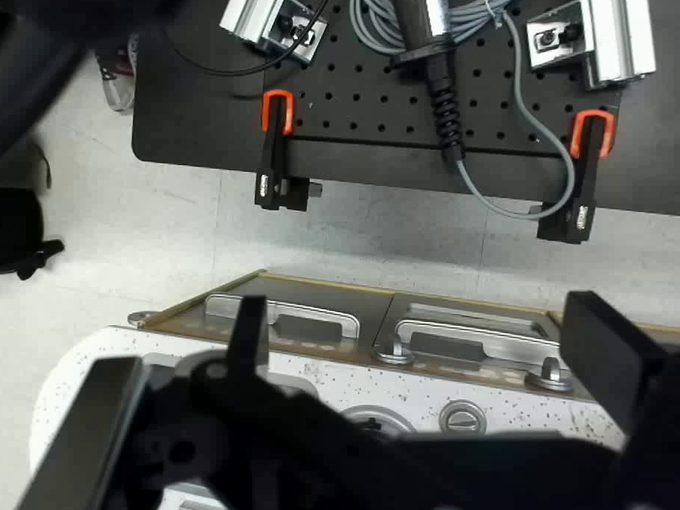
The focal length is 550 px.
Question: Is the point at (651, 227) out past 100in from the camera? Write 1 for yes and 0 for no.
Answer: 0

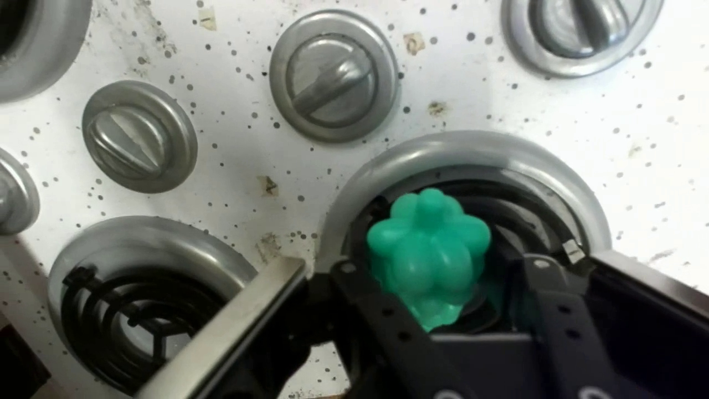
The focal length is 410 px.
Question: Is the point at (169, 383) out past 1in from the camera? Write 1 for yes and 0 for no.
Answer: 1

